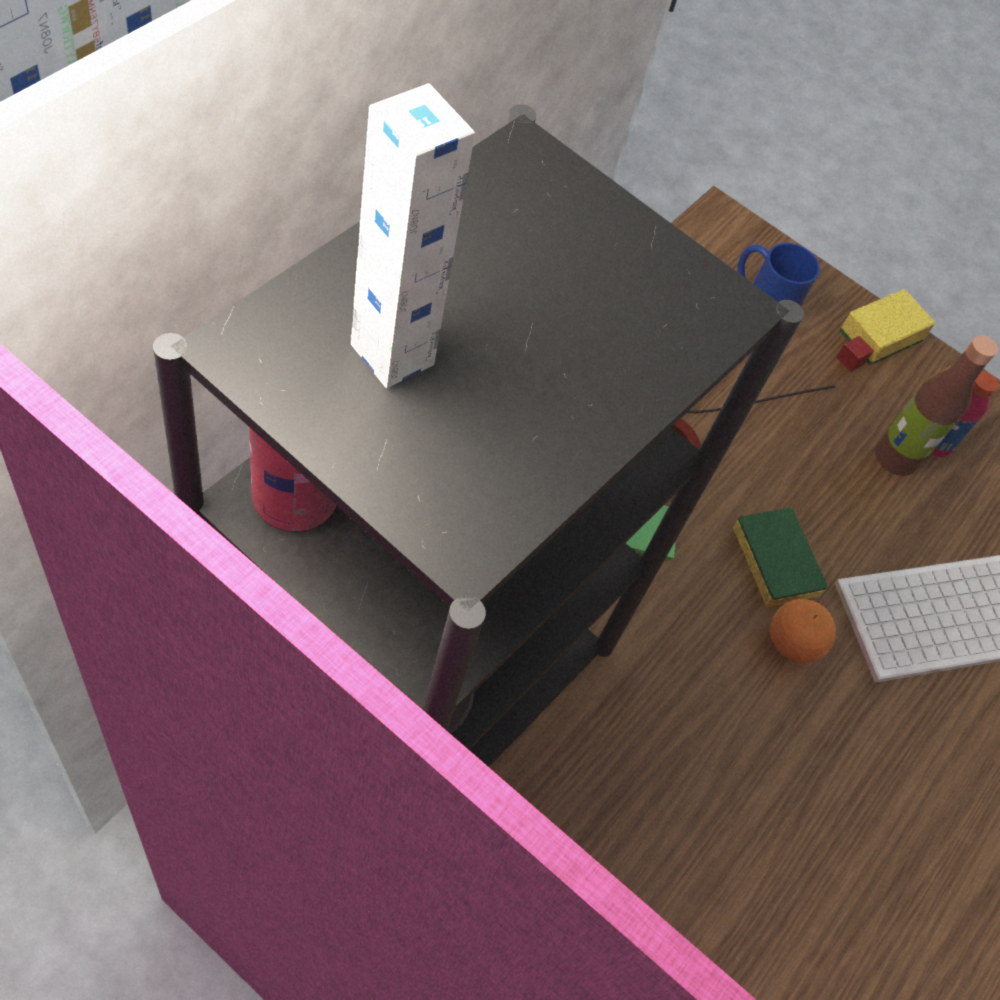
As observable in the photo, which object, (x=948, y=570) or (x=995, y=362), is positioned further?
(x=995, y=362)

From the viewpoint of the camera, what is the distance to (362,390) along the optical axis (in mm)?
758

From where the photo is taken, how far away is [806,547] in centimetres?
142.8

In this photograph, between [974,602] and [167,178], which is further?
[974,602]

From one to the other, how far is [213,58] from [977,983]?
113.9 centimetres

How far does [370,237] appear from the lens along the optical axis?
680 millimetres

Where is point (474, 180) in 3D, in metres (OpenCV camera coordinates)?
(-0.019, -0.233, 0.871)

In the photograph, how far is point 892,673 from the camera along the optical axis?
137.1cm

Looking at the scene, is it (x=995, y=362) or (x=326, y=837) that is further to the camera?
(x=995, y=362)

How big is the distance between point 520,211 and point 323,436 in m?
0.244

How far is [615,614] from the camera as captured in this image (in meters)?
1.261

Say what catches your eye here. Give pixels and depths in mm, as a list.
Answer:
- bottle (933, 410): 1430 mm

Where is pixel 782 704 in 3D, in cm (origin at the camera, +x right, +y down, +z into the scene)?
(31.8, 23.0, 134.4)

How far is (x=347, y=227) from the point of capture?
1.323 m

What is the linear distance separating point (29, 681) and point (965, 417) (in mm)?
1182

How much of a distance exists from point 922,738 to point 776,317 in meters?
0.700

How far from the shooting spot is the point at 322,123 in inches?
45.40

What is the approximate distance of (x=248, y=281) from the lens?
1.229 metres
